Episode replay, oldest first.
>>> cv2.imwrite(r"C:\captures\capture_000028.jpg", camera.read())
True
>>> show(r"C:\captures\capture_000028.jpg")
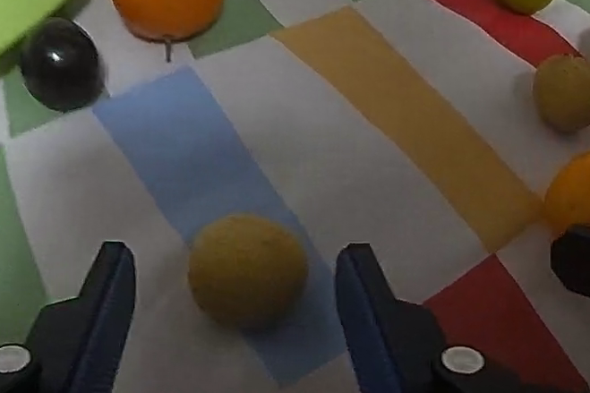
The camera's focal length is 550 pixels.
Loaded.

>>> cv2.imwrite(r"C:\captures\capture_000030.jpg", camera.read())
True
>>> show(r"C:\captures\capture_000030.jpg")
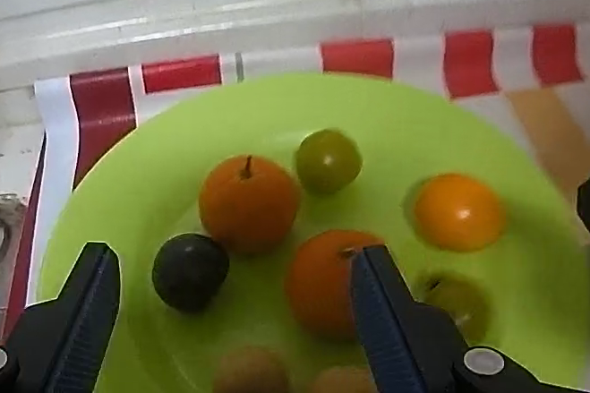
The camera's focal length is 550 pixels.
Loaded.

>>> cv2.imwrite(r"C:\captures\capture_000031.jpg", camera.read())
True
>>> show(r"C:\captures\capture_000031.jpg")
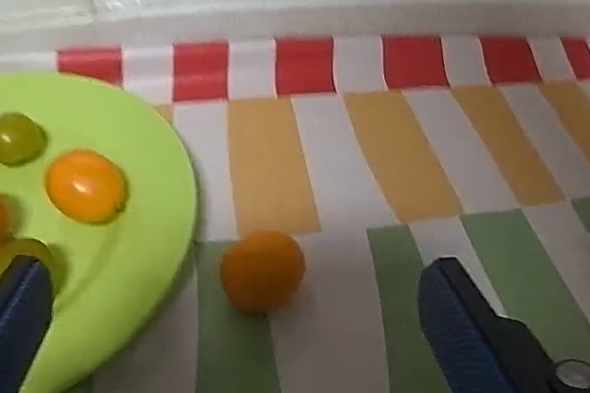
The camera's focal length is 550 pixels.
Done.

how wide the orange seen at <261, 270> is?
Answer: 34 mm
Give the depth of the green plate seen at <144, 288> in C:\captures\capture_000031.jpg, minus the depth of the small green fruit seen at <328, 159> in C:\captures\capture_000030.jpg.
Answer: -32 mm
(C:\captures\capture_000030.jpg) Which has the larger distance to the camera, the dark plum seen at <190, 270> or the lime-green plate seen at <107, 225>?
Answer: the lime-green plate
